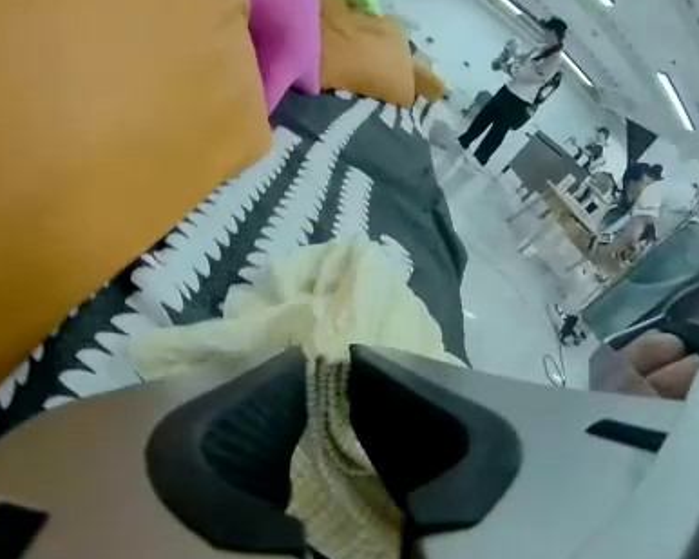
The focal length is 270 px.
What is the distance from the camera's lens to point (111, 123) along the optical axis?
0.322 ft

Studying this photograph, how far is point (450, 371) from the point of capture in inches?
3.59

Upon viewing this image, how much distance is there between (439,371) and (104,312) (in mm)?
182

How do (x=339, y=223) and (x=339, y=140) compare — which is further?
(x=339, y=140)

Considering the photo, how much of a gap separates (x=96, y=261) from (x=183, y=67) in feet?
0.45

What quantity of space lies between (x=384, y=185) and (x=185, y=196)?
343 millimetres

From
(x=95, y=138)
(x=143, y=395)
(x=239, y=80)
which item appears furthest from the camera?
(x=239, y=80)

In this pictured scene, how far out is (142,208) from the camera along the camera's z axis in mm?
142

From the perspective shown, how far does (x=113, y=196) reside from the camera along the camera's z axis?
118 millimetres

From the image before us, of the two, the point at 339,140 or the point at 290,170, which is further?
the point at 339,140

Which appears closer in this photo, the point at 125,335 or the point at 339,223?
the point at 125,335

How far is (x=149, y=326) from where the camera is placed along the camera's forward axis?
148mm

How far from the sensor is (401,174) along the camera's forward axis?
0.51 metres

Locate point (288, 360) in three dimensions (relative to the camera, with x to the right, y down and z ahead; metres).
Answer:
(-0.022, 0.031, 0.103)

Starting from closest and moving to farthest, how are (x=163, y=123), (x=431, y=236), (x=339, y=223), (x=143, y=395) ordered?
(x=143, y=395) < (x=163, y=123) < (x=339, y=223) < (x=431, y=236)

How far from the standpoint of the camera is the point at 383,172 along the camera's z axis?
48.3cm

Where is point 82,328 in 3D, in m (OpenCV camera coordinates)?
(-0.153, 0.038, 0.123)

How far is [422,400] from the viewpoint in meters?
0.08

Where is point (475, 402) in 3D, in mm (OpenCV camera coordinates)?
(35, 36, 75)

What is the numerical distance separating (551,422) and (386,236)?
0.31 m

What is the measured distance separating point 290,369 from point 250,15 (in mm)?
495

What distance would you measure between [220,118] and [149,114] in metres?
0.07

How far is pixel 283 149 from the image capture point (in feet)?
1.15
